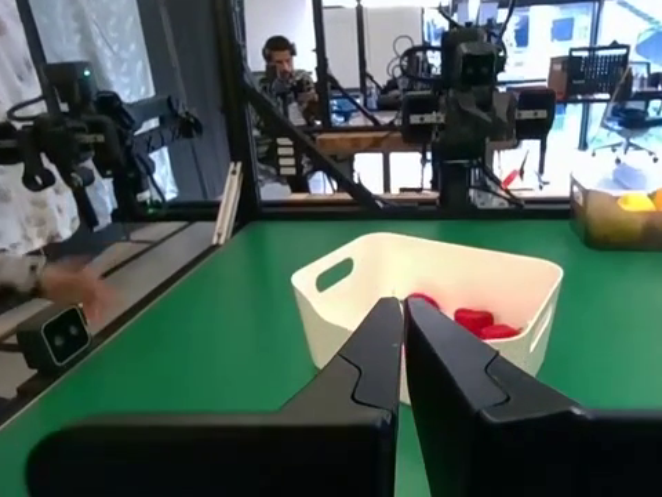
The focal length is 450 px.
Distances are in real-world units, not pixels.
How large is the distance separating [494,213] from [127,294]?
55.1 centimetres

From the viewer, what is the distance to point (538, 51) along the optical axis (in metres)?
2.72

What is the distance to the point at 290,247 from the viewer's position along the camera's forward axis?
681 mm

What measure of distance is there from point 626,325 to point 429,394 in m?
0.42

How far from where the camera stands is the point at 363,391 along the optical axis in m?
0.06

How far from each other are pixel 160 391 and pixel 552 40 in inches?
122.92

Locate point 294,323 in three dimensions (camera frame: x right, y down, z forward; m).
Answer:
(-0.037, 0.078, 0.468)

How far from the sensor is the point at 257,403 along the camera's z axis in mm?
359

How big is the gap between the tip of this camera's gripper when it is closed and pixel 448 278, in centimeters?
31.5

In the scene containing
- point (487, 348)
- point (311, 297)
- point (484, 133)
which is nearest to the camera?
point (487, 348)

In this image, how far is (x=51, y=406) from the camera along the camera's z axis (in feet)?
1.25

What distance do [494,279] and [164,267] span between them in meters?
0.46

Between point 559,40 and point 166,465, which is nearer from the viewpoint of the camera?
point 166,465

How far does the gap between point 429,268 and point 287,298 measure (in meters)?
0.18

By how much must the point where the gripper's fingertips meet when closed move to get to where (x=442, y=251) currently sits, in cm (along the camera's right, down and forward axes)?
(8.4, -1.6, 30.1)

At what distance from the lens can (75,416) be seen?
0.37 m

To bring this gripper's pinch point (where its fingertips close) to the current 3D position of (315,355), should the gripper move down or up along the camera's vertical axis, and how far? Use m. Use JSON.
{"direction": "down", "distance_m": 0.069}

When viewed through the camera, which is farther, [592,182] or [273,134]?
[273,134]

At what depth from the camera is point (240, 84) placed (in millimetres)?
770

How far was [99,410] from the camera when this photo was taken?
37.0 centimetres

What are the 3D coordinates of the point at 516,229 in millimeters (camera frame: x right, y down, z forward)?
(286, -29, 668)

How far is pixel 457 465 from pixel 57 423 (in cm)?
38.7

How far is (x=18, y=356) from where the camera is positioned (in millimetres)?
459

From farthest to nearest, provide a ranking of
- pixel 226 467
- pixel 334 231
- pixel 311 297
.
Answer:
pixel 334 231 > pixel 311 297 > pixel 226 467

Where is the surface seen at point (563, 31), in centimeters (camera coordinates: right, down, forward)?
(145.7, -136.3, 267.9)

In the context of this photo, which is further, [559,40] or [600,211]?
[559,40]

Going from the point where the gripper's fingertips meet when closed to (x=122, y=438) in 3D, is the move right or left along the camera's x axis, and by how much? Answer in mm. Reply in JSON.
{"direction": "left", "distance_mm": 36}
